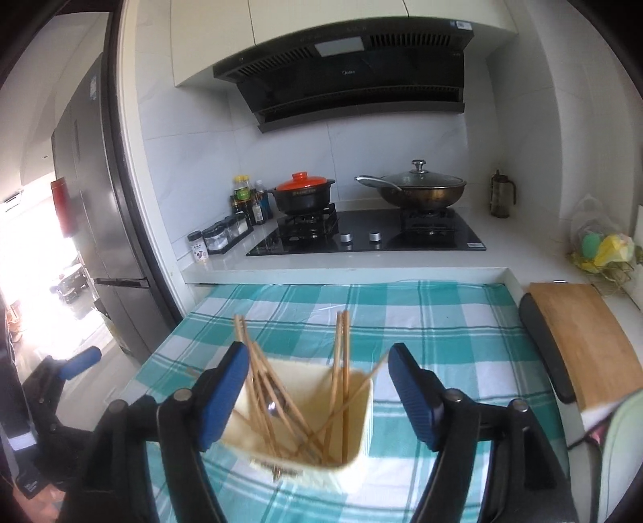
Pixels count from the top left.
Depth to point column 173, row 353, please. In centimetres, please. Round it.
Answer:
51 cm
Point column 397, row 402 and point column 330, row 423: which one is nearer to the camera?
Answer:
point column 330, row 423
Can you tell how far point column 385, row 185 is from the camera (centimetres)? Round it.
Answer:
59 cm
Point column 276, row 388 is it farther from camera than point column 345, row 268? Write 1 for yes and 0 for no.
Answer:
0
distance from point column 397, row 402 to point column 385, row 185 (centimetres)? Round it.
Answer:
50 cm
